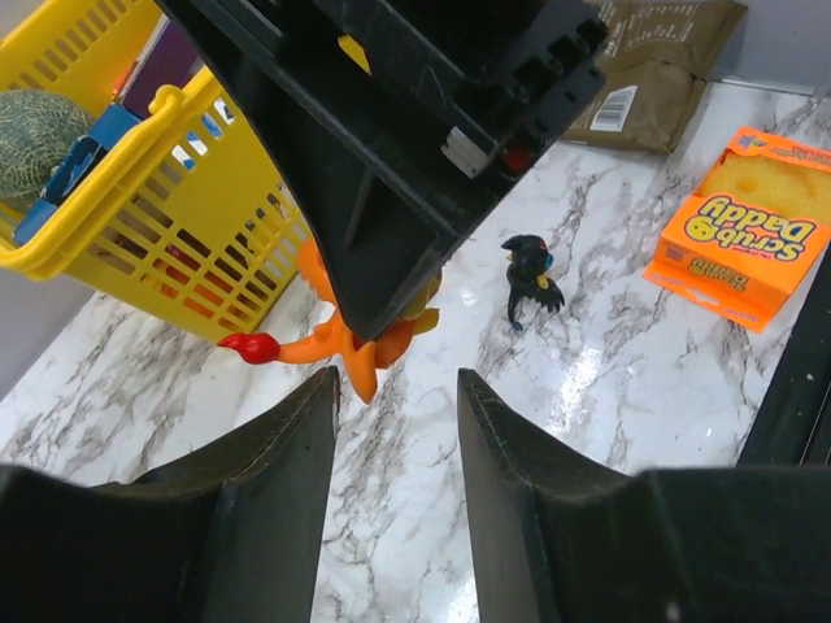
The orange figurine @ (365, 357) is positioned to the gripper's left.
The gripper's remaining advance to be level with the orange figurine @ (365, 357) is 1 in.
